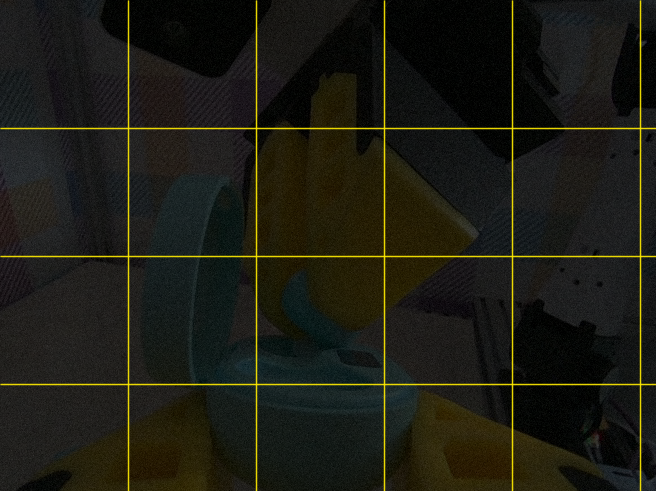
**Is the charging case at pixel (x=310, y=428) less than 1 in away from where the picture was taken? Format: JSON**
{"result": false}

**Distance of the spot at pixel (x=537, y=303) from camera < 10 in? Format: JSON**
{"result": false}

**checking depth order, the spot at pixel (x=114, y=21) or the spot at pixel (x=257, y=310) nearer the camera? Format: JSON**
{"result": "spot at pixel (x=114, y=21)"}

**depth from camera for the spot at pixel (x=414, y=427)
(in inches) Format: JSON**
{"result_in": 2.8}

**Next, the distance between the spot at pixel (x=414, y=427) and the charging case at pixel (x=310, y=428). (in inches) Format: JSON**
{"result_in": 0.7}

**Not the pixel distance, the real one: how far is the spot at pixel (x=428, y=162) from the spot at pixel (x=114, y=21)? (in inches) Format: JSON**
{"result_in": 3.9}

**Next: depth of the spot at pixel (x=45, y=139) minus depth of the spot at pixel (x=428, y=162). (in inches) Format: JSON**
{"result_in": 25.3}

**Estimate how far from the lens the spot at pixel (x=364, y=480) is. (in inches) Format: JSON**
{"result_in": 2.6}

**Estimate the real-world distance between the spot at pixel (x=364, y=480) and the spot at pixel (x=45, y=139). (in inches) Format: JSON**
{"result_in": 34.1}

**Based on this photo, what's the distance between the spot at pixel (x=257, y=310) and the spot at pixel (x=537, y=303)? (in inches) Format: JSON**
{"result_in": 16.2}

